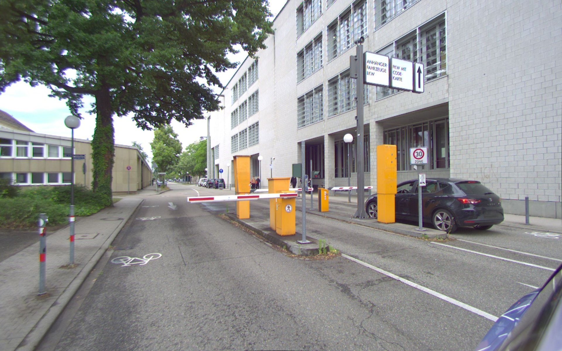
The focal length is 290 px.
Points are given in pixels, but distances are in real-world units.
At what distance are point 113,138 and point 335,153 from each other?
1867 cm

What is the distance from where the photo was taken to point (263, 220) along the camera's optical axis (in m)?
9.15

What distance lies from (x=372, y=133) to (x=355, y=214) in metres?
9.84

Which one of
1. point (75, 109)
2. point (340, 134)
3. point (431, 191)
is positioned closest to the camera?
point (431, 191)

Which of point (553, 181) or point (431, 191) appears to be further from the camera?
point (553, 181)

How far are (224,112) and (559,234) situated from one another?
5481 centimetres

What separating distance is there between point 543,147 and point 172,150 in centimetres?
4201

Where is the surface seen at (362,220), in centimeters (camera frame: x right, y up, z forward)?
(262, -143, 893)

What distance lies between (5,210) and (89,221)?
2478 millimetres

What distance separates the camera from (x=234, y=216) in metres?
10.2

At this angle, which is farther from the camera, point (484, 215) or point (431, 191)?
point (431, 191)

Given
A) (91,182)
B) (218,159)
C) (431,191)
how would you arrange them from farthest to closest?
1. (218,159)
2. (91,182)
3. (431,191)

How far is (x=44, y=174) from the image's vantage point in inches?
1131

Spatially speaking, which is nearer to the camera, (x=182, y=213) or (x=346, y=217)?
(x=346, y=217)

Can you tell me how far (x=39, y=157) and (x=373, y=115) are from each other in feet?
103

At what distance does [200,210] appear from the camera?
13620 mm

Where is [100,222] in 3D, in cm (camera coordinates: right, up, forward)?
(-603, -165, 992)

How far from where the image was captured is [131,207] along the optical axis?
50.7 feet

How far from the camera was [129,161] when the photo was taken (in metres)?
31.5

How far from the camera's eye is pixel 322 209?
11.5 meters

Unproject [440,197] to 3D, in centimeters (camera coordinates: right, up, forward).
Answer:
(427, -63, 757)

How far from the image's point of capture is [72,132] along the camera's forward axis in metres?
11.9

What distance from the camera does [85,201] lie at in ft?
44.4
